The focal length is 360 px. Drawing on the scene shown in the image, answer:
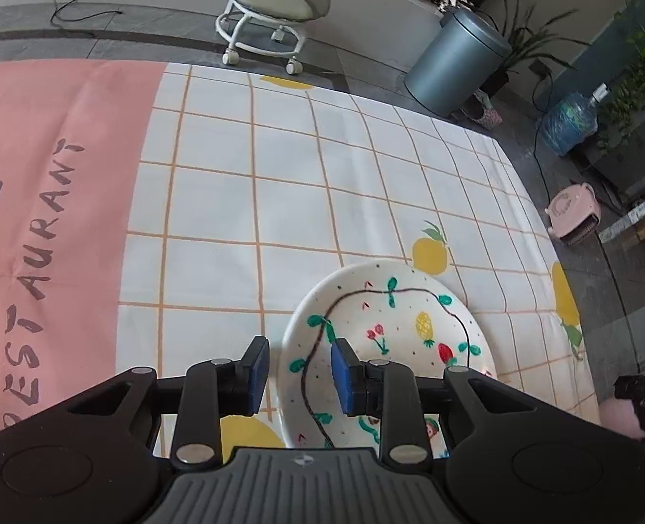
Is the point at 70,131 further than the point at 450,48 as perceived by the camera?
No

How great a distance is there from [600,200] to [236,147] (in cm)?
259.9

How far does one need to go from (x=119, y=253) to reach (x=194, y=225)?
43mm

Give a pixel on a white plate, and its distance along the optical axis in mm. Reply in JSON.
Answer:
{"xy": [399, 322], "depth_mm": 200}

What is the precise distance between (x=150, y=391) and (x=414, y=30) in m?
1.388

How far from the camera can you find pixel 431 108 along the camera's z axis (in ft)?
3.958

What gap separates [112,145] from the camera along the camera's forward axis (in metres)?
0.179

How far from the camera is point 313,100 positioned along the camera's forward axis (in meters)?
0.277

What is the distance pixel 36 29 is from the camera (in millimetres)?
651

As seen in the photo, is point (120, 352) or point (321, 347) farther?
point (321, 347)

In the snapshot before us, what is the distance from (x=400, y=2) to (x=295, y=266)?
1224 mm

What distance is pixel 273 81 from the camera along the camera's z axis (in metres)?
0.269

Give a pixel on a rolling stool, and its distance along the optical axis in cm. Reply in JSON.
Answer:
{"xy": [272, 20], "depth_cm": 78.9}

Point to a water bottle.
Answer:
[571,120]

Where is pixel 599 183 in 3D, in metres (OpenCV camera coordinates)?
(2.067, -0.581, 2.081)

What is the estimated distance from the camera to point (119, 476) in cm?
4.7

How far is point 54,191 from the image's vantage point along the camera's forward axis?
15.2 centimetres

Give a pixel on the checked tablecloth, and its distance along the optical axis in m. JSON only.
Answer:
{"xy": [292, 190], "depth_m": 0.221}

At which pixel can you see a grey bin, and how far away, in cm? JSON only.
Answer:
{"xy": [457, 64], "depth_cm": 104.2}

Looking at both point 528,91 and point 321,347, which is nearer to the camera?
point 321,347

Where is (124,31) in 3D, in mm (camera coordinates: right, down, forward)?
(-559, -669, 778)

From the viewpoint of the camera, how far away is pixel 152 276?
16.0 cm
